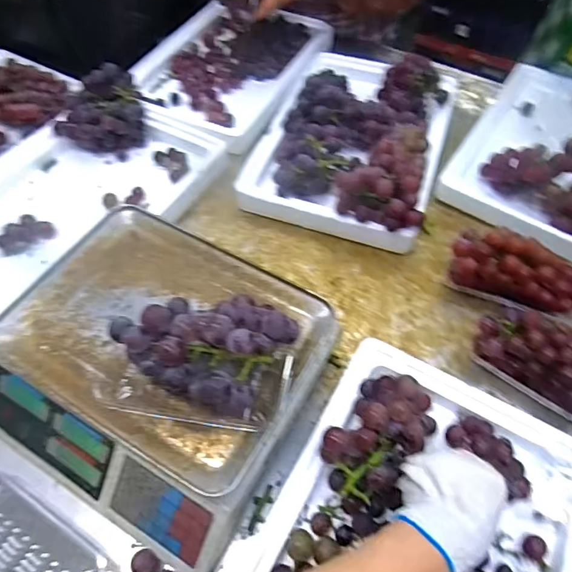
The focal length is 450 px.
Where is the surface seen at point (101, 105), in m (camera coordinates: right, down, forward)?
(-0.329, -0.322, 0.805)

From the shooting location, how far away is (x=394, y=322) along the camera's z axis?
0.648 meters

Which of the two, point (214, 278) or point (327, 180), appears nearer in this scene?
point (214, 278)

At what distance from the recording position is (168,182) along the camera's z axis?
2.559 feet

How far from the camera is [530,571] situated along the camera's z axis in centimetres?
46.4

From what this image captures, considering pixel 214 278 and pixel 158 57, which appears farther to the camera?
pixel 158 57

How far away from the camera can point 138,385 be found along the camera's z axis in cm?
47.3

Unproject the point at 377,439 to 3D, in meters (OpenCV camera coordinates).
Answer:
(0.095, 0.159, 0.463)

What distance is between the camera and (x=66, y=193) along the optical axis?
77.0cm

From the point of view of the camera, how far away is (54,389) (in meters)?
0.460

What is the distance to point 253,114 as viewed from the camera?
87.6 cm

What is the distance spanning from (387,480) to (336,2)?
93.1cm

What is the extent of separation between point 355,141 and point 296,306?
0.439m

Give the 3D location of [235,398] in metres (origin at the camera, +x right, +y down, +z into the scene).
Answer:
(-0.044, 0.100, 0.399)

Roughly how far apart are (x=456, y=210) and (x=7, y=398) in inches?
27.72

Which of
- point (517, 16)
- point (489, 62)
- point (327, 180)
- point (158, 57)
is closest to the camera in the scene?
point (327, 180)

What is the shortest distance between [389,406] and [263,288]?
193 mm

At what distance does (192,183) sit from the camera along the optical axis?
30.50 inches

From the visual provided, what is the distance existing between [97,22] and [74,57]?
0.424 feet

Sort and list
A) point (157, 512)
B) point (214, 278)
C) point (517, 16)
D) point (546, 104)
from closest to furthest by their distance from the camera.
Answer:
1. point (157, 512)
2. point (214, 278)
3. point (546, 104)
4. point (517, 16)

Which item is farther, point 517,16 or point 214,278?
point 517,16

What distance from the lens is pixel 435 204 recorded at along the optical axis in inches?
30.58

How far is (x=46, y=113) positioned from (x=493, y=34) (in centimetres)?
168.6
